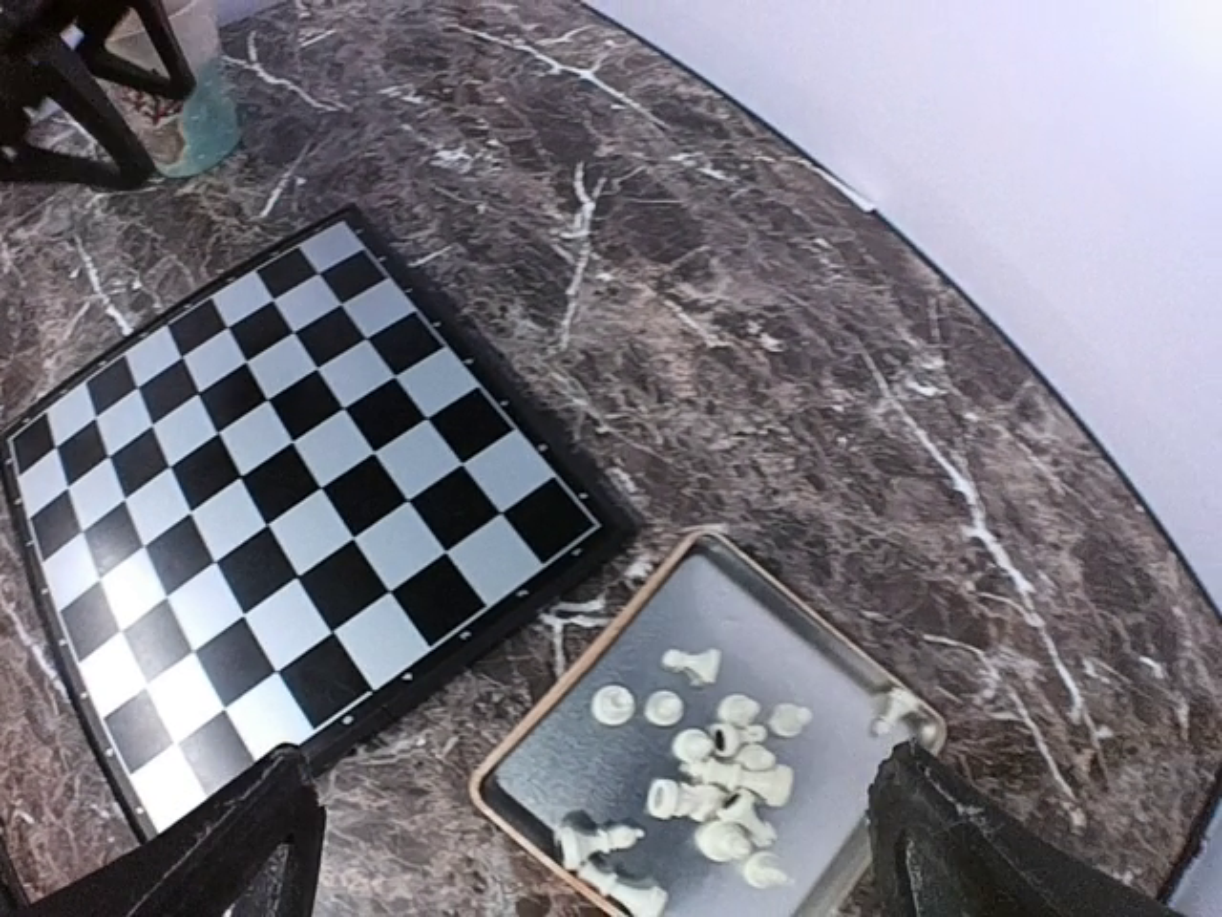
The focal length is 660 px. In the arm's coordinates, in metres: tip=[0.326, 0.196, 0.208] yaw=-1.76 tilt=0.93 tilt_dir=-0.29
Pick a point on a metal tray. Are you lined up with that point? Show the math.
Metal tray: pixel (562, 765)
Going straight down, the gripper lands at: (540, 781)
Error right in the image ≈ 0.010 m
Error up in the image ≈ 0.007 m
Image right, in the arm's axes = (cos(yaw), sin(yaw)) = (cos(-1.76), sin(-1.76)) = (-0.188, -0.982)
Image up, in the arm's axes = (-sin(yaw), cos(yaw)) = (0.982, -0.188)
Move = error right * image right + error up * image up = 0.010 * (-0.188, -0.982) + 0.007 * (0.982, -0.188) = (0.005, -0.011) m
New position = tip + move = (0.326, 0.196) + (0.005, -0.011) = (0.331, 0.185) m
Distance to move = sqrt(0.005^2 + (-0.011)^2) = 0.012 m
Lined up (within 0.02 m)? 0.012 < 0.02, so yes
